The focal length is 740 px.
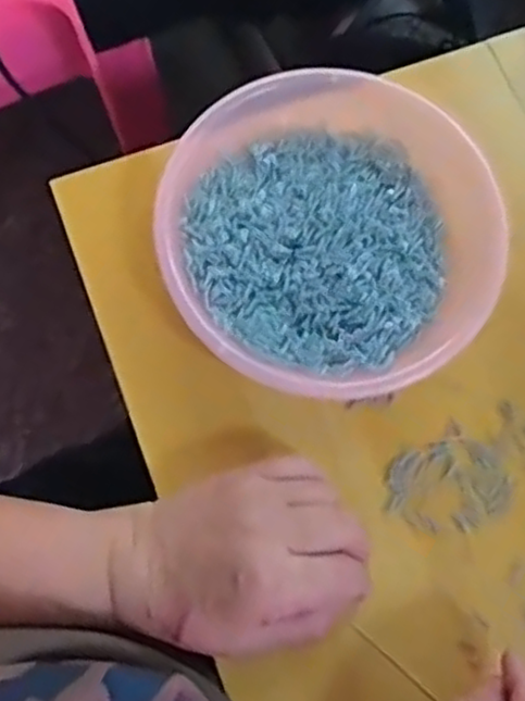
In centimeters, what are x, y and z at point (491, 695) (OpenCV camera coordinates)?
(10.4, 15.5, 34.5)

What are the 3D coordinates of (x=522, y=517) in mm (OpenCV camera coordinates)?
(141, 90, 404)

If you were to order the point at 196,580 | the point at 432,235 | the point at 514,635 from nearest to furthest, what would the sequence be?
the point at 196,580 → the point at 514,635 → the point at 432,235

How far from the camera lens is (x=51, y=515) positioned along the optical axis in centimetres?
36.0

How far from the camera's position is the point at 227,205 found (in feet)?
1.369

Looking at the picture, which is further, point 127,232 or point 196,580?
point 127,232

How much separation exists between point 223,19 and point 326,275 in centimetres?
54.3

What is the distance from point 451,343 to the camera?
39.2 centimetres

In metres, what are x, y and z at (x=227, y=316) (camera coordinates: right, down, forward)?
(-0.018, -0.019, 0.399)

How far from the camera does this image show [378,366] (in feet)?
1.292

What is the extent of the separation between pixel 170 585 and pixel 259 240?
0.185 metres

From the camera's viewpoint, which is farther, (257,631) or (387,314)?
(387,314)

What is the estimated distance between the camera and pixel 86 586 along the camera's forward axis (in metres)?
0.354

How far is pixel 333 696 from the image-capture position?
380 millimetres

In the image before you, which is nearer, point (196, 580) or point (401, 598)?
point (196, 580)

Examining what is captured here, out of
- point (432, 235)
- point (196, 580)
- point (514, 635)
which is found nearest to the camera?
point (196, 580)

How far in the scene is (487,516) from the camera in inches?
15.96

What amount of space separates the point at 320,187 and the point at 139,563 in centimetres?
22.7

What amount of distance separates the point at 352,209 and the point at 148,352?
5.65 inches

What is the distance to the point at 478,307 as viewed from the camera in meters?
0.394

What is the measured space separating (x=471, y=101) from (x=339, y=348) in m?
0.211

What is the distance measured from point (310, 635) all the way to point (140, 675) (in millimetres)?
89

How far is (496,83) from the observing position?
48.1 cm
